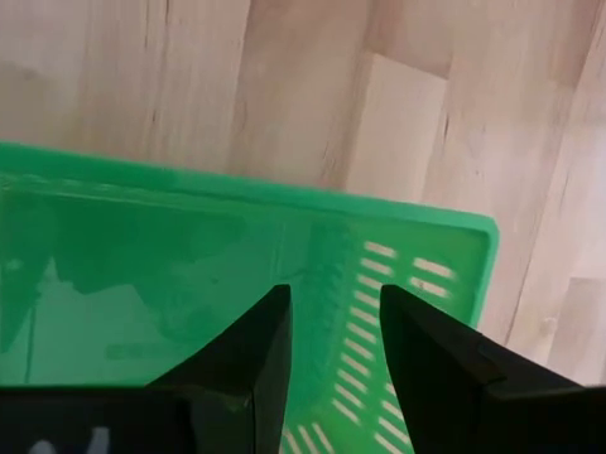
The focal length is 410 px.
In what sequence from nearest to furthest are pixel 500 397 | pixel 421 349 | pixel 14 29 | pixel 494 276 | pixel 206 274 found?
pixel 500 397 → pixel 421 349 → pixel 14 29 → pixel 206 274 → pixel 494 276

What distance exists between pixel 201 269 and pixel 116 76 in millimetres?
67

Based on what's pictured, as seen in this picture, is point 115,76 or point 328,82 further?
point 328,82

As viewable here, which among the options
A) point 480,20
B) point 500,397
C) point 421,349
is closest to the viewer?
point 500,397

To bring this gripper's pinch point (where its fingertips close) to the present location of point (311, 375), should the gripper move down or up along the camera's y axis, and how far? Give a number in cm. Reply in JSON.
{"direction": "down", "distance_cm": 4.3}

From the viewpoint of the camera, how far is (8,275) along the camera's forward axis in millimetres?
118

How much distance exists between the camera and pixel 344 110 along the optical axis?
0.514ft

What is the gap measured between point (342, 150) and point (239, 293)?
67mm

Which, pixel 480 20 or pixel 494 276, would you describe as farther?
pixel 494 276

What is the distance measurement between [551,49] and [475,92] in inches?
2.22

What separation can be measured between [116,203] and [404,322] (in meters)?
0.093

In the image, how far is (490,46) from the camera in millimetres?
185

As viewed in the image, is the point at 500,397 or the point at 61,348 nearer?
the point at 500,397

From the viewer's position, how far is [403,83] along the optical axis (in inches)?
6.57

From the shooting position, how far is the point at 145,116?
12.7 centimetres

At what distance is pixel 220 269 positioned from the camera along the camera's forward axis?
14.6 centimetres

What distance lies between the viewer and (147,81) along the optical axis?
0.410 feet

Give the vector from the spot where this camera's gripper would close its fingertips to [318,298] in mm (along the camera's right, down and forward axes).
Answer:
(-5, 10, 57)

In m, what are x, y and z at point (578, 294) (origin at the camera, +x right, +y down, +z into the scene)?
(0.177, 0.043, 0.258)

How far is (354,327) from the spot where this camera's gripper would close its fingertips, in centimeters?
5.7

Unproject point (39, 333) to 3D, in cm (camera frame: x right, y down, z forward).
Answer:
(-8.1, 3.3, 12.5)

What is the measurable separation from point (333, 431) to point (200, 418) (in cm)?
14.8

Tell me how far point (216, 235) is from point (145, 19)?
7.0cm

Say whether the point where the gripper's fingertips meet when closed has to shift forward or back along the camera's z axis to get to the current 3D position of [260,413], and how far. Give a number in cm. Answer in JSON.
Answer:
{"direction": "back", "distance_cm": 4.6}

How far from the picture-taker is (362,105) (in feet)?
0.526

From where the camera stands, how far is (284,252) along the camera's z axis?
15.6 centimetres

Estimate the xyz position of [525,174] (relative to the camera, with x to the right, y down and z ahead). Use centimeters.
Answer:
(11.7, -2.7, 21.2)
